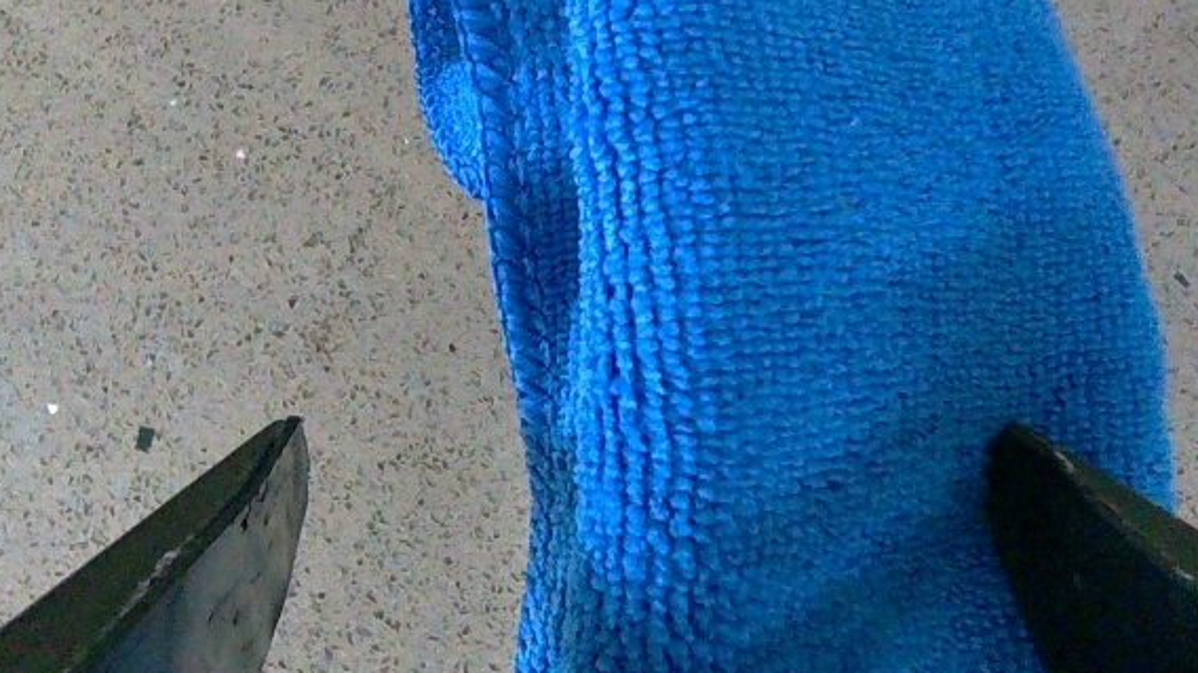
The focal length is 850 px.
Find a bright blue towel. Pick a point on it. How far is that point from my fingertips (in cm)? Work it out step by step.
Where the fingertips would meet: pixel (634, 456), depth ≈ 10.2 cm
Bright blue towel: pixel (760, 106), depth ≈ 8.9 cm
Forward = object depth - fingertip depth = 8.9 - 10.2 = -1.3 cm
Right of the fingertips ≈ 1.2 cm
Down from the fingertips ≈ -4.0 cm
Total distance = sqrt(forward^2 + right^2 + down^2) = sqrt((-1.3)^2 + 1.2^2 + (-4.0)^2) = 4.4 cm
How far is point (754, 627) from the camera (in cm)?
7.8
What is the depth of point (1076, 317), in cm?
10.4
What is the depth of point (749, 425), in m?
0.080
